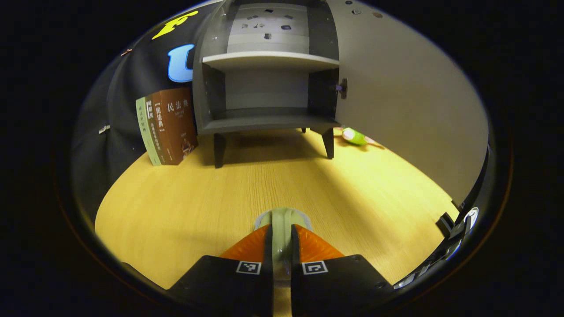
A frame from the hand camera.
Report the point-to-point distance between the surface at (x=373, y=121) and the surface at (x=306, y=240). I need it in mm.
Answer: Around 246 mm.
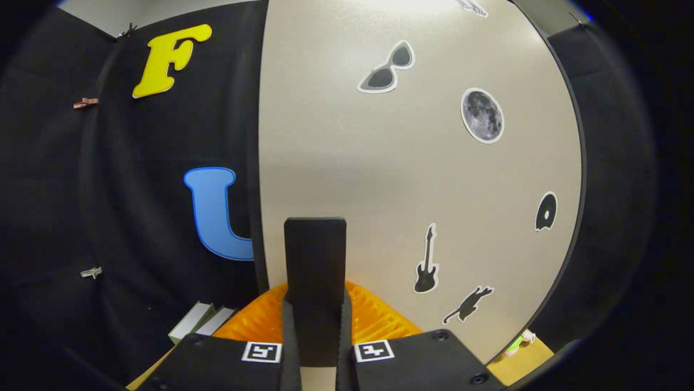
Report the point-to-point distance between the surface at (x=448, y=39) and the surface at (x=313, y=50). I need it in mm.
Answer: Around 124 mm.
